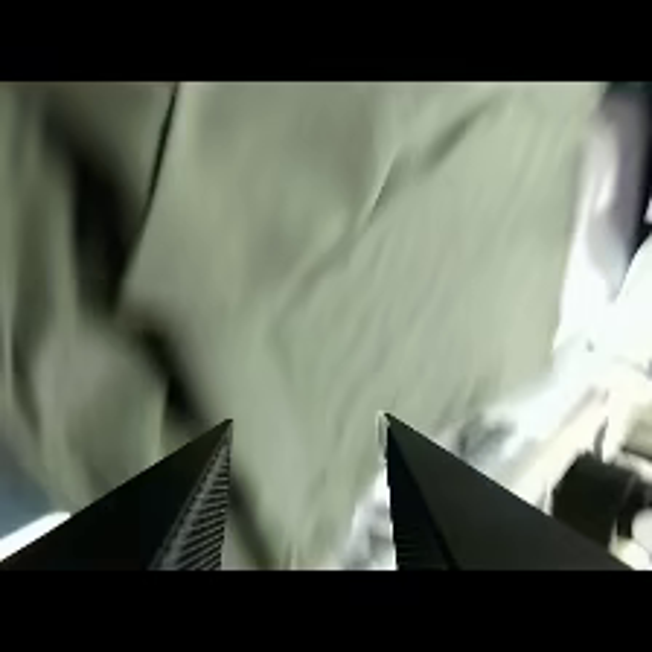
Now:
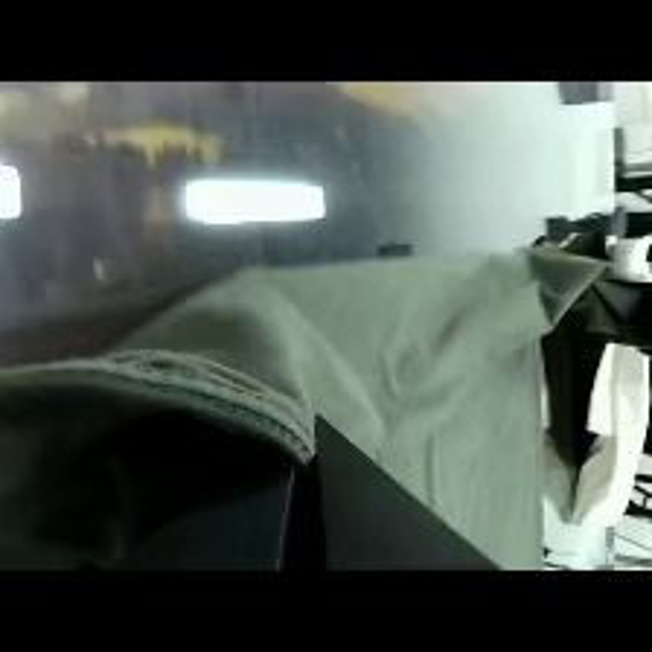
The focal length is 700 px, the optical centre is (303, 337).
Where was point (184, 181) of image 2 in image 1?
out of view
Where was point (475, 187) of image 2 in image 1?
out of view
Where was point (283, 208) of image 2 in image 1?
out of view
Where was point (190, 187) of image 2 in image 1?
out of view
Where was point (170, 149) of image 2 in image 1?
out of view
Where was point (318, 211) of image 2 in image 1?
out of view
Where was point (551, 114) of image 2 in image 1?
out of view
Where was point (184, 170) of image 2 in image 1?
out of view
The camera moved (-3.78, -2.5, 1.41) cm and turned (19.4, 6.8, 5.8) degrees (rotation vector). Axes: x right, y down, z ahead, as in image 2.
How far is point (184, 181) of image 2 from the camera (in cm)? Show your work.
In image 1: out of view, so can't triangulate
Depth by eye: about 26.7 cm
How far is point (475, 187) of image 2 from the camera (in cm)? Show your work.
In image 1: out of view, so can't triangulate
Depth by eye: about 52.7 cm
